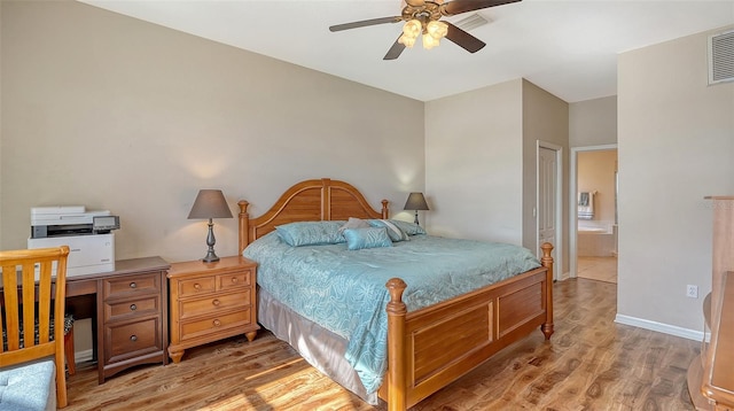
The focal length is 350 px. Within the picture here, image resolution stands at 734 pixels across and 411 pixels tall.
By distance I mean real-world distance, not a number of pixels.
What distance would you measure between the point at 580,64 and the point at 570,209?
97.5 inches

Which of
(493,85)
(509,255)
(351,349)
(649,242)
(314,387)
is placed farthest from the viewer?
(493,85)

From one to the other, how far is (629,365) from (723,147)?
208 cm

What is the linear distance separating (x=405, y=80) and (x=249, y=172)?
2257 millimetres

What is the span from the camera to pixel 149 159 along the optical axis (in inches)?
117

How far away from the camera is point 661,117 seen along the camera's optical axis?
3.31 metres

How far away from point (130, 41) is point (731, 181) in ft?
17.1

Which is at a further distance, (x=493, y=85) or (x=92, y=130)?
(x=493, y=85)

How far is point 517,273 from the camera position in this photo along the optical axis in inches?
112

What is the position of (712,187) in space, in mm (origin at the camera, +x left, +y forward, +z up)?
(-3056, 3053, 157)

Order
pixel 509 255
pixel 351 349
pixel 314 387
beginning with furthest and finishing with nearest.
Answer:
pixel 509 255 > pixel 314 387 > pixel 351 349

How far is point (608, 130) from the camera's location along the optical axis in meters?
5.04

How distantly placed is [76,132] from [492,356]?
3.62 m

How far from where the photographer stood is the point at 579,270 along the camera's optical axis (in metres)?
6.11

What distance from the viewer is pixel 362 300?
6.63 feet

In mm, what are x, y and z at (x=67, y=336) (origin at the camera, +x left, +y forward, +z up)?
(1996, 2299, -874)

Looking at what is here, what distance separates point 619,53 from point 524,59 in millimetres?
919

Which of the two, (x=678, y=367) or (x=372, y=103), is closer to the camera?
(x=678, y=367)

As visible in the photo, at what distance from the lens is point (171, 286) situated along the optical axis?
2613mm

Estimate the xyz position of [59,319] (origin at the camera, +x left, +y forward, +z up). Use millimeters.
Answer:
(1802, 2021, -668)

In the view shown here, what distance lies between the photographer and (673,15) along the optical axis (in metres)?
2.79

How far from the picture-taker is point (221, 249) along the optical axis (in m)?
3.38

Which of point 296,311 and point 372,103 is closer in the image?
point 296,311
